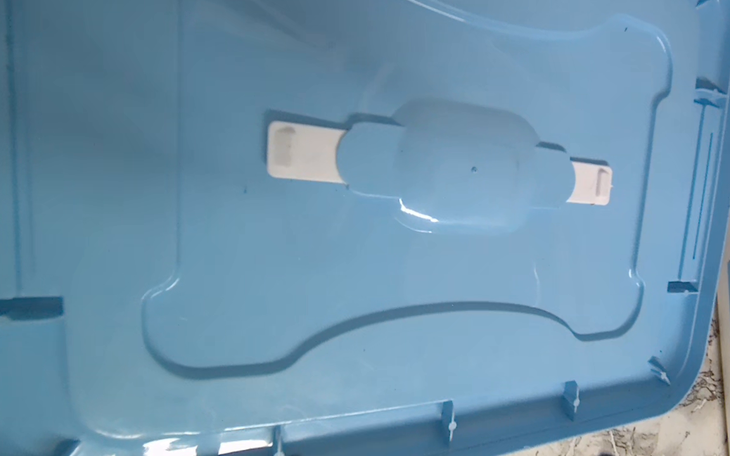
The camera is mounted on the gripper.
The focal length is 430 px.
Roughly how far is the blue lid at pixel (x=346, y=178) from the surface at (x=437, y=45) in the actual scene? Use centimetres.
Best guess: 6.3 cm.

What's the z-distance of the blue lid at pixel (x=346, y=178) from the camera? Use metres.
Around 0.169 m.

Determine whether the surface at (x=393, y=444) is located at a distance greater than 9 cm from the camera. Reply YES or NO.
YES.

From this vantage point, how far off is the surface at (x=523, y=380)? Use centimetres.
The depth is 20.3 cm.

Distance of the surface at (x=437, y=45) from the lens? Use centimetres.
It's about 17.3 cm away.

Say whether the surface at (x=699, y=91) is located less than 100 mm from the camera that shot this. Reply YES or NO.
NO.

